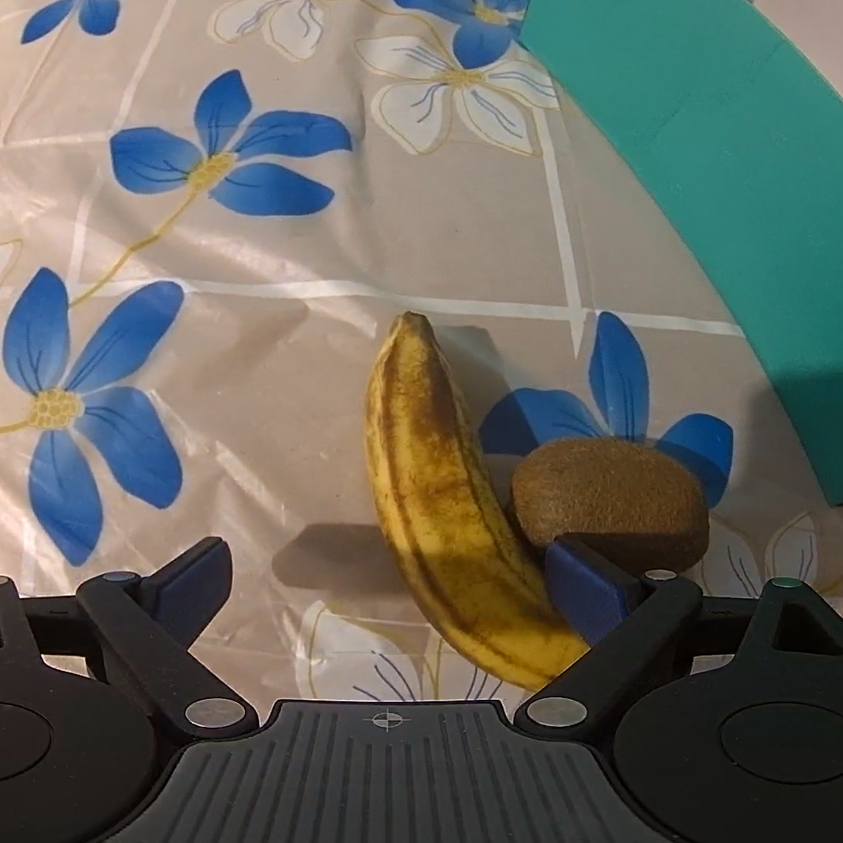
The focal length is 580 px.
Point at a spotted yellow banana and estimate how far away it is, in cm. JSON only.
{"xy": [471, 576], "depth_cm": 14.7}
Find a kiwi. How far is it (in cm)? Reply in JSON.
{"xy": [635, 503], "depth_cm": 15.6}
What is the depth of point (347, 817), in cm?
4.6
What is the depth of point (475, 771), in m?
0.05
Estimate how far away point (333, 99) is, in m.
0.23
